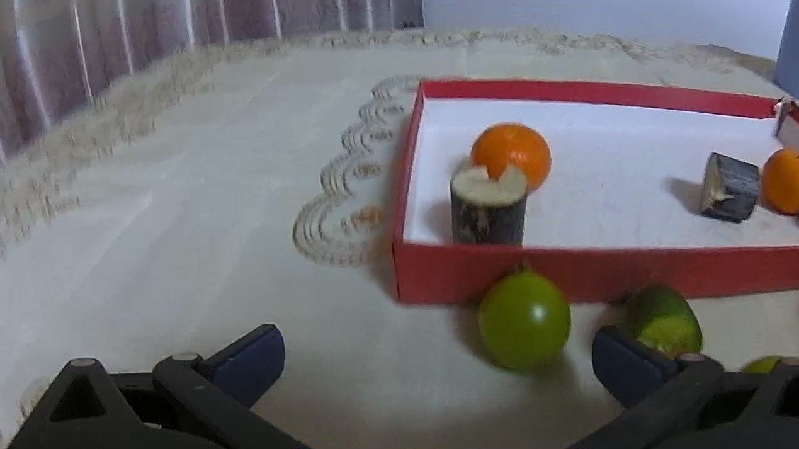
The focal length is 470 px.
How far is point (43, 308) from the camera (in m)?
0.18
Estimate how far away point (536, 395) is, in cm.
15.3
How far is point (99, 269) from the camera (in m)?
0.21
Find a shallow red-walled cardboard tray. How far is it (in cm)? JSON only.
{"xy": [432, 274], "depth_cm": 17.9}
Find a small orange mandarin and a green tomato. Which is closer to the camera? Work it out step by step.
Small orange mandarin: pixel (793, 181), depth ≈ 22.5 cm
Green tomato: pixel (523, 317), depth ≈ 15.1 cm
Depths: 15.1 < 22.5
Closer: green tomato
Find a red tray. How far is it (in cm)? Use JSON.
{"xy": [614, 223], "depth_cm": 23.3}
